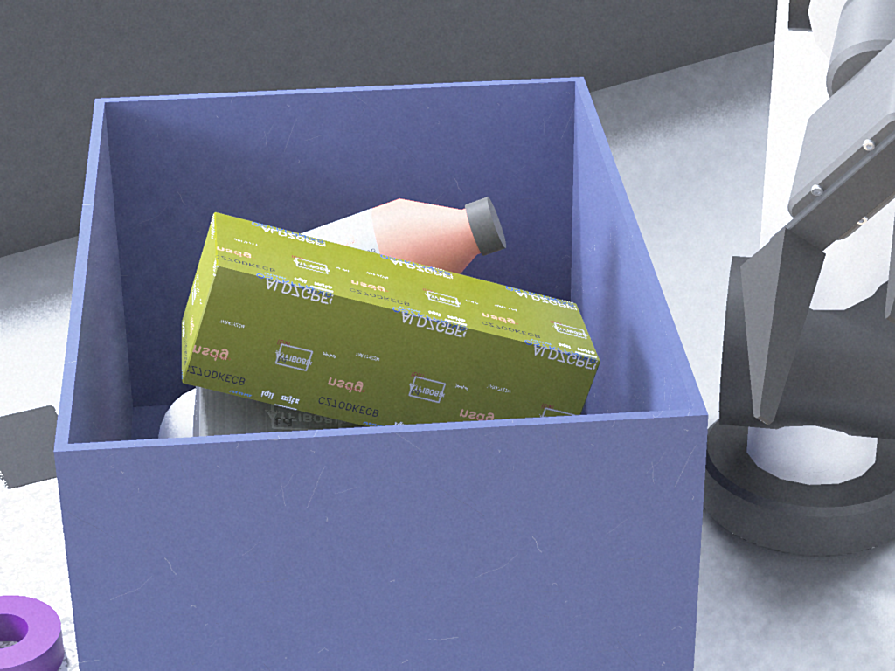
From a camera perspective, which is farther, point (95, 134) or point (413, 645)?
point (95, 134)

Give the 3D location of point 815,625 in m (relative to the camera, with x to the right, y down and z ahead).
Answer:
(0.207, 0.163, 1.244)

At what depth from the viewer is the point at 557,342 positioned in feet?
3.710

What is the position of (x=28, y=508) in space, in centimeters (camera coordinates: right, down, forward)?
(-25.6, 10.6, 135.2)

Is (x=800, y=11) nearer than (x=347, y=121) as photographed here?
Yes

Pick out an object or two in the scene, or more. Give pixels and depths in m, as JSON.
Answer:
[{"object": "box", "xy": [375, 335], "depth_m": 1.106}]

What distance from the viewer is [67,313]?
1.566 m

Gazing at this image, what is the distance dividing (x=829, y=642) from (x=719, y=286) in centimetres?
41.8

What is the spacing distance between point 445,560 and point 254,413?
15.8cm

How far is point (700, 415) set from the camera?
1022 millimetres

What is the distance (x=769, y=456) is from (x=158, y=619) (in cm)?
42.3

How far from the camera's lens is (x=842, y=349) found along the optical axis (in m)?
1.251

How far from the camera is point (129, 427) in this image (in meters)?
1.410

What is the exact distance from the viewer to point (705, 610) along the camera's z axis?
1257 mm

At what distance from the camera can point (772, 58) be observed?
1.959 metres

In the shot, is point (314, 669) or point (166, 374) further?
point (166, 374)

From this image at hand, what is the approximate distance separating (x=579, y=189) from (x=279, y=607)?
1.377 feet

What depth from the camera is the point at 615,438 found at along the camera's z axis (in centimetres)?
102.4
